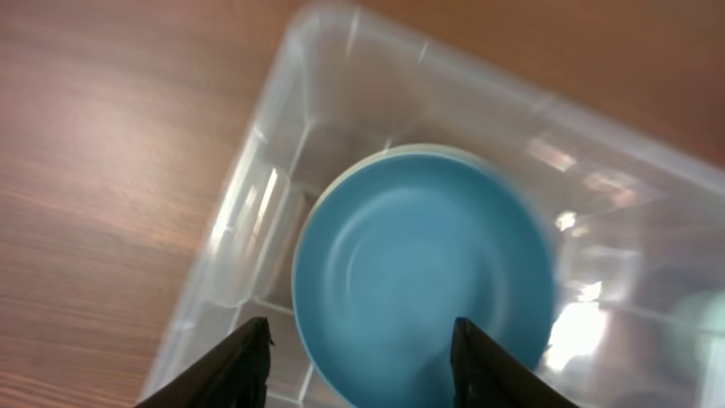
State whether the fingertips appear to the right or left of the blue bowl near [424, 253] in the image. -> left
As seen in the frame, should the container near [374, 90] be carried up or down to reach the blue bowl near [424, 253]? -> down
